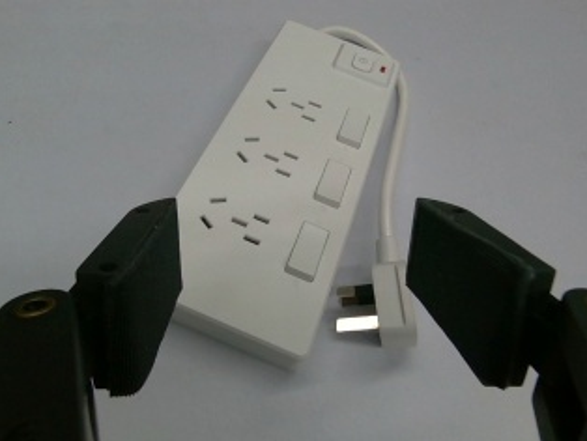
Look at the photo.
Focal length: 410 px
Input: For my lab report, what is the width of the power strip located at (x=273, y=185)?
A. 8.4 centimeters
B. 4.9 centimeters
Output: A
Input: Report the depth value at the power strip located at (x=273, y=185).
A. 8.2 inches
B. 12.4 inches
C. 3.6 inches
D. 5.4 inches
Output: A
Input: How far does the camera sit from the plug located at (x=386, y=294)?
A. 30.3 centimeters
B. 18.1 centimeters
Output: B
